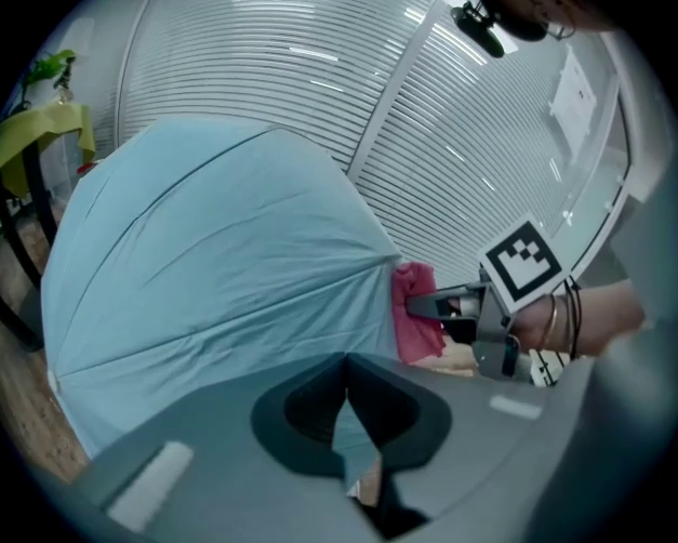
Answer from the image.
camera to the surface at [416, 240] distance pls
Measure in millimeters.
~599mm.

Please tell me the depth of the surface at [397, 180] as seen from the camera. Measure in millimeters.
~464mm.

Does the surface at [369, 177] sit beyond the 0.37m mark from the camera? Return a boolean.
True

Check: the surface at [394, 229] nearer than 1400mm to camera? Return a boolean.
True

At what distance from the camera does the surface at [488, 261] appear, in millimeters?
~114mm.

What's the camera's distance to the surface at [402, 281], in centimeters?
~20.1cm.

